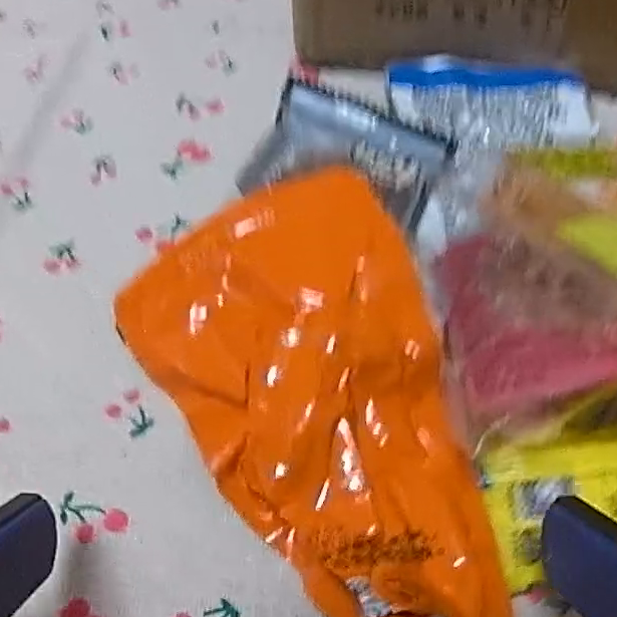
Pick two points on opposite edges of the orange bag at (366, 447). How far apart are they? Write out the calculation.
Real span ≈ 5.3 cm
Endpoints: (246, 524), (446, 396)
Span in the image = √((446 - 246)² + (524 - 396)²) = 237 px
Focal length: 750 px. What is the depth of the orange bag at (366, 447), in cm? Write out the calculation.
Depth = focal length · real span / span in the image = 750 · 5.3 / 237 = 16.8 cm
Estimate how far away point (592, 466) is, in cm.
16.2
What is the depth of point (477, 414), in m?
0.156
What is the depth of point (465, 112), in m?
0.244
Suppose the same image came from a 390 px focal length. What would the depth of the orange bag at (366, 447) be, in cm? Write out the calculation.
Depth = focal length · real span / span in the image = 390 · 5.3 / 237 = 8.7 cm
